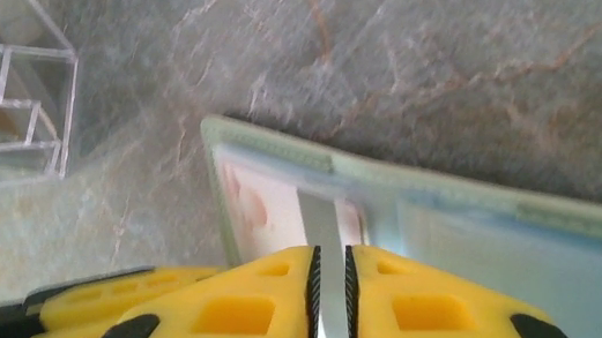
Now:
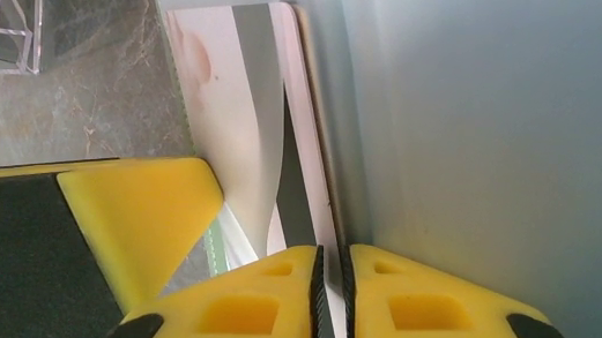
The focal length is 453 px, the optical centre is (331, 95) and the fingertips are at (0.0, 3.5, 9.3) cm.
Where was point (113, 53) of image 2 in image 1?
[148, 167]
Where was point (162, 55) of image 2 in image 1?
[200, 176]
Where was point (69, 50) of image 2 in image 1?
[99, 157]
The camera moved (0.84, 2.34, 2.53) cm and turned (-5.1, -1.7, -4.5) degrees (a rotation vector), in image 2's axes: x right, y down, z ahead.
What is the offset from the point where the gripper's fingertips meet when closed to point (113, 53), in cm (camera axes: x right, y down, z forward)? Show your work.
Match in image 1: (148, 167)
Lens distortion: small
With the camera's turn undone = (148, 167) rotated by (5.1, 1.7, 4.5) degrees = (162, 112)
Parallax in y = 112 - 53 = 59 px
Pixels from centre = 112 - 95 = 17 px
Depth = (focal length * move down - pixels from centre * move ahead) / parallax = (453 * 2.34 - 17 * 2.53) / 59 = (1060.02 - 43.01) / 59 = 1017.01 / 59 = 17.2 cm
Right of the camera = (x - centre x) * depth / focal length = (113 - 331) * 17.2 / 453 = -8.3 cm
Down from the camera = (y - centre y) * depth / focal length = (53 - 95) * 17.2 / 453 = -1.6 cm
From the fingertips = (right, down, depth) - fingertips = (-8.3, -1.6, 17.2) - (0.0, 3.5, 9.3) = (-8.3, -5.1, 7.9) cm
If I closed now, would that point be between the fingertips? no
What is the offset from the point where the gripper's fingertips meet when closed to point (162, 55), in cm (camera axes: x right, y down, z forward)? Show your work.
Match in image 1: (200, 176)
Lens distortion: small
With the camera's turn undone = (200, 176) rotated by (5.1, 1.7, 4.5) degrees = (212, 125)
Parallax in y = 125 - 55 = 70 px
Pixels from centre = 125 - 95 = 30 px
Depth = (focal length * move down - pixels from centre * move ahead) / parallax = (453 * 2.34 - 30 * 2.53) / 70 = (1060.02 - 75.9) / 70 = 984.12 / 70 = 14.1 cm
Right of the camera = (x - centre x) * depth / focal length = (162 - 331) * 14.1 / 453 = -5.3 cm
Down from the camera = (y - centre y) * depth / focal length = (55 - 95) * 14.1 / 453 = -1.2 cm
From the fingertips = (right, down, depth) - fingertips = (-5.3, -1.2, 14.1) - (0.0, 3.5, 9.3) = (-5.3, -4.7, 4.8) cm
If I closed now, would that point be between the fingertips? no
